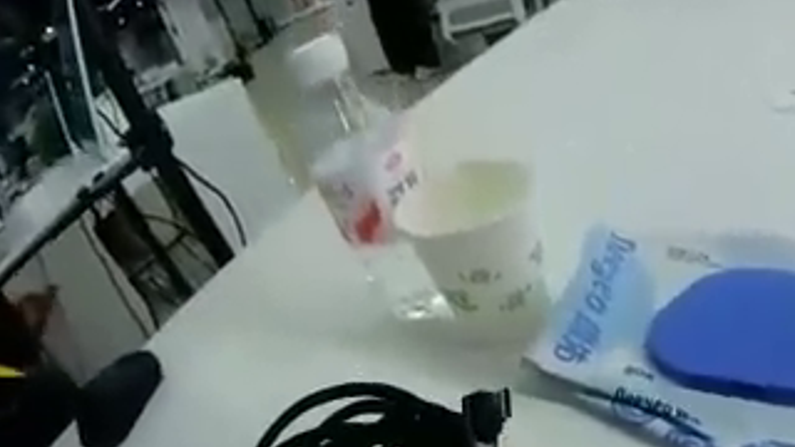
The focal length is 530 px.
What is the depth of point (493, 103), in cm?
60.2
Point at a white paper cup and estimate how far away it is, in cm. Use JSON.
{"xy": [465, 222], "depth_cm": 25.5}
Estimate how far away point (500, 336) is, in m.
0.287
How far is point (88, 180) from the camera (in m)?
0.475
